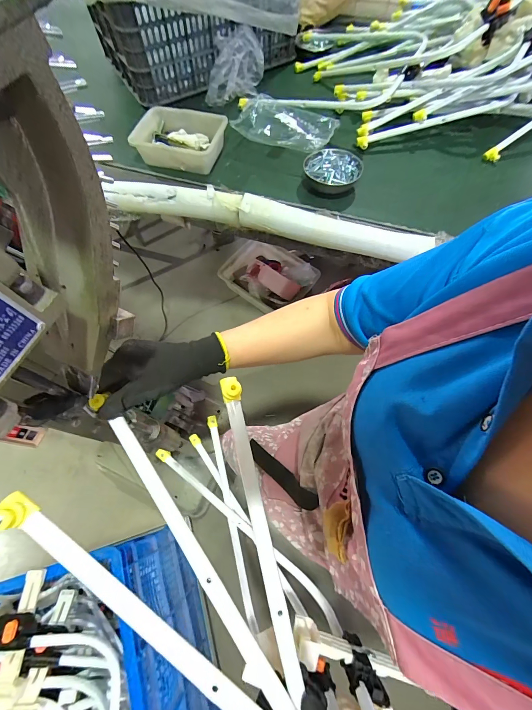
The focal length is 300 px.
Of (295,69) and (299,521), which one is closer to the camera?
(299,521)

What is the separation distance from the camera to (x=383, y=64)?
2.962ft

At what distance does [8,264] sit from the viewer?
0.17 meters

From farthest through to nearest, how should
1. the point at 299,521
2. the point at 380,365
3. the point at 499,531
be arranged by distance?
the point at 299,521, the point at 380,365, the point at 499,531

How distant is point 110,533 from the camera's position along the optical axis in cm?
125.2

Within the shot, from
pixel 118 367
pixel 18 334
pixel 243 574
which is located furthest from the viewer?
pixel 243 574

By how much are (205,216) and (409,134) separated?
626mm

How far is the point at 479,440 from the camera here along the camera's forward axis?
0.553 feet

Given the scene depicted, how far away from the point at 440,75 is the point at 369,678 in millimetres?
1304

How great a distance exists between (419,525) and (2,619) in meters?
0.82

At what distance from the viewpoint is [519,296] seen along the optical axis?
18.2 cm

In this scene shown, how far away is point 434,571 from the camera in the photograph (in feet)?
0.57

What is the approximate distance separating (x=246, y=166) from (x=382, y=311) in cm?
76.0

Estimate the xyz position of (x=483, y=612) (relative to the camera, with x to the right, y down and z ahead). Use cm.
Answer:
(11.2, 13.3, 15.4)

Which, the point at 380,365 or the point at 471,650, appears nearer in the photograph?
the point at 471,650

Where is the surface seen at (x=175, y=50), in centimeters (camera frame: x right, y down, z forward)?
(-27.7, -93.0, 91.1)

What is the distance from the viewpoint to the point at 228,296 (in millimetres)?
1757

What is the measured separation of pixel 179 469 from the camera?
662mm

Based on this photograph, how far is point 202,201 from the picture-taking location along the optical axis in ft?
2.55

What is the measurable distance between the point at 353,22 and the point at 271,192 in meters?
0.90

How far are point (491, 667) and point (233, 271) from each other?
1762mm

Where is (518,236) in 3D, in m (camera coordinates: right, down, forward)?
(0.167, -0.078, 0.196)
